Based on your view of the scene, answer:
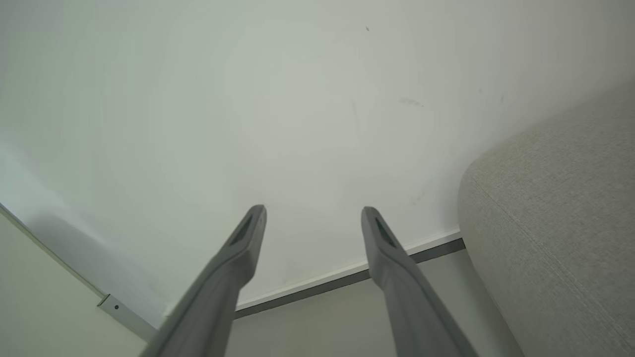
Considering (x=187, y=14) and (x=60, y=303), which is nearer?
(x=187, y=14)

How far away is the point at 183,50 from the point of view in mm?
494

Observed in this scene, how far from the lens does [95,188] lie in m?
0.705

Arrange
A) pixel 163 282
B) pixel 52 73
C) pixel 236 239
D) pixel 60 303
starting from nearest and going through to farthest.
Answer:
pixel 236 239
pixel 52 73
pixel 60 303
pixel 163 282

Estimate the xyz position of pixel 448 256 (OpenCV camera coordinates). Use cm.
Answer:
(36.6, 16.3, 67.4)

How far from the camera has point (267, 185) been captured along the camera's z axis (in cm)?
63.5

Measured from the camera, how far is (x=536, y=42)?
419mm

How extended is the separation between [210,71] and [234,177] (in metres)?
0.246

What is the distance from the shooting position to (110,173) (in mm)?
670

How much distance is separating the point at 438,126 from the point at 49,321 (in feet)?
3.583

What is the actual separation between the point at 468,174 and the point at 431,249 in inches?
12.94

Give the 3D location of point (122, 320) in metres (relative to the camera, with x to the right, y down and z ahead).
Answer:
(-0.619, 0.391, 0.755)

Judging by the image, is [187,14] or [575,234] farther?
[187,14]

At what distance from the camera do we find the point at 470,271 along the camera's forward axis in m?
0.602

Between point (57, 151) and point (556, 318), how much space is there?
1.078 meters

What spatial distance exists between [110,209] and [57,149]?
211 millimetres

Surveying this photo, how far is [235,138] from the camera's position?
22.81 inches

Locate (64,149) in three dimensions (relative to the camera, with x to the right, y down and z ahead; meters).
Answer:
(-0.699, -0.136, 0.648)

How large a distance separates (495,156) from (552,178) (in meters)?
0.108

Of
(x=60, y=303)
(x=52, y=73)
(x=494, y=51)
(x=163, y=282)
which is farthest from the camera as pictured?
(x=163, y=282)

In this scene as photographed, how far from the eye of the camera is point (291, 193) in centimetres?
63.8

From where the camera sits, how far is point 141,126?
1.933 feet

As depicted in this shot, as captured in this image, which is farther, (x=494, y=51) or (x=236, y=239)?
(x=494, y=51)
